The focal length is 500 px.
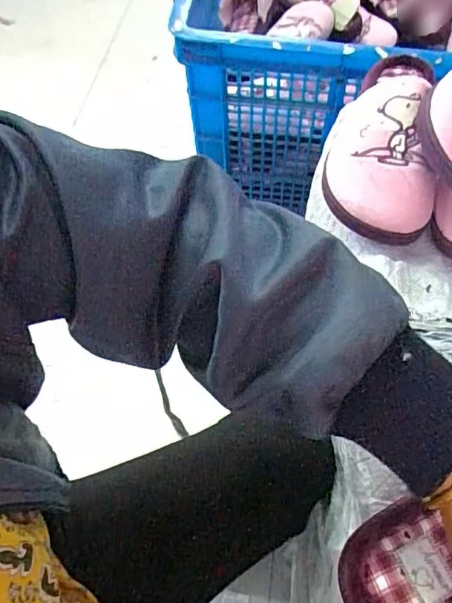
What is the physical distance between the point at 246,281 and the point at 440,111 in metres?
0.258

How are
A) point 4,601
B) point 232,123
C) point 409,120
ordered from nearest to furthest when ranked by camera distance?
point 4,601 → point 409,120 → point 232,123

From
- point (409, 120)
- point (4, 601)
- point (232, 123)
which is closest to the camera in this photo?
point (4, 601)

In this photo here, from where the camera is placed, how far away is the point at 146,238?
0.249 m

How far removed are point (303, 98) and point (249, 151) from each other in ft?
0.423

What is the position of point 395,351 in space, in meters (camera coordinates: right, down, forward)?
(0.085, 0.024, 0.241)

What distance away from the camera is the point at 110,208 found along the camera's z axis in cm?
24.3

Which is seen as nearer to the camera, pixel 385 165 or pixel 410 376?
pixel 410 376

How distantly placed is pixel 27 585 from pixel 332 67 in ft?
1.943

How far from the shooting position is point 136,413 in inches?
32.89

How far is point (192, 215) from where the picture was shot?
0.259 meters

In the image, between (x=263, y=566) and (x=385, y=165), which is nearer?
(x=385, y=165)

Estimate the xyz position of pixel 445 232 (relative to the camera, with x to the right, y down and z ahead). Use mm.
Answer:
(188, -59, 406)

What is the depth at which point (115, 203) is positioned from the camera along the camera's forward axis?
24.5 cm

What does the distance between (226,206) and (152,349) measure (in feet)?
0.293

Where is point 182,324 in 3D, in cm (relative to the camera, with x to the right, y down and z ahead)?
(-2.1, 1.2, 27.7)

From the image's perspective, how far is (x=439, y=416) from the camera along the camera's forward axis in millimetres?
255

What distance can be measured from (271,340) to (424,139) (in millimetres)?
260

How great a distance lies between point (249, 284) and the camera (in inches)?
9.59

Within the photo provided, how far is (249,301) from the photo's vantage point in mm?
244

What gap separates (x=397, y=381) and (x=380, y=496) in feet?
0.424

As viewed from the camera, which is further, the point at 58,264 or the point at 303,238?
the point at 303,238

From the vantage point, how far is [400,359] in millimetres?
242
